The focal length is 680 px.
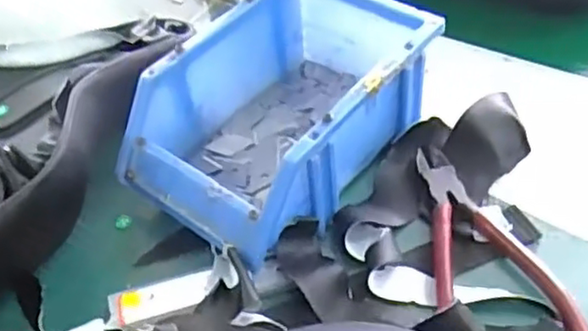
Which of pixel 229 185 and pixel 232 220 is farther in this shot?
pixel 229 185

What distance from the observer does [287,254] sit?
380 millimetres

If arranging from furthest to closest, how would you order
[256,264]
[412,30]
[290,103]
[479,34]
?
[479,34] > [290,103] > [412,30] > [256,264]

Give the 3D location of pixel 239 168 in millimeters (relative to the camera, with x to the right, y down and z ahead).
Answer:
(-35, 2, 433)

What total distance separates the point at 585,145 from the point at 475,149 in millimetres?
104

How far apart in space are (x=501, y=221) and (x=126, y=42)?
284 mm

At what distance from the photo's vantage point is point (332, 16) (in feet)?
1.515

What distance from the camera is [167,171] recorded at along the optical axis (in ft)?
1.289

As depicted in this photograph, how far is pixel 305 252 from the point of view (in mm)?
384

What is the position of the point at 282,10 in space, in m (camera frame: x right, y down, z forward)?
(-0.008, -0.105, 0.466)

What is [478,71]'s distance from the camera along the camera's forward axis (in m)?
0.502

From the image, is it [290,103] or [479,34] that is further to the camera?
[479,34]

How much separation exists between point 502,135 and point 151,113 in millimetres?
214

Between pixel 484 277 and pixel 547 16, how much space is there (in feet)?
1.059

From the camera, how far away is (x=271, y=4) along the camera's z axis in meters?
0.451

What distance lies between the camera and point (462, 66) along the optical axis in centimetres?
50.3

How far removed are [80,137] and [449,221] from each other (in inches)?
8.59

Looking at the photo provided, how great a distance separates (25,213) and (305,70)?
0.759 feet

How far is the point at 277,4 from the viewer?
1.504 feet

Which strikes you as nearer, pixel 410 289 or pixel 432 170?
pixel 410 289

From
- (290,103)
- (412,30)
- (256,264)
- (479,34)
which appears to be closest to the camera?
(256,264)

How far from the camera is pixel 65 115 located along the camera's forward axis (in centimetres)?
39.2

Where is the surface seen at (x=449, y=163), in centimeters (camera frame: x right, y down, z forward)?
(9.6, -0.1, 42.2)
